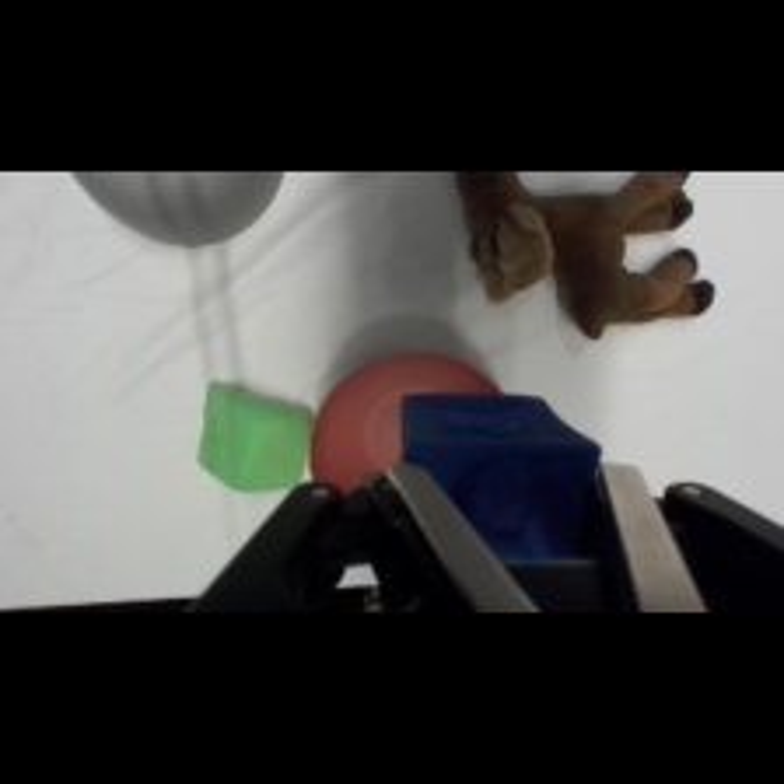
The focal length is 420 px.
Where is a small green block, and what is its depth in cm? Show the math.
Position in the image: (250, 442)
Endpoints: (244, 491), (262, 399)
Size in the image = √((262 - 244)² + (491 - 399)²) = 94 px
Real size ≈ 8.3 cm
Depth = focal length × real size / size in the image = 420 × 8.3 / 94 = 37.1 cm
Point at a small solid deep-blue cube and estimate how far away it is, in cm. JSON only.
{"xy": [519, 474], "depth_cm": 11.8}
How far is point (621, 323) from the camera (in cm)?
39.0
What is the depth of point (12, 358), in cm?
38.1
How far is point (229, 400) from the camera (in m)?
0.37
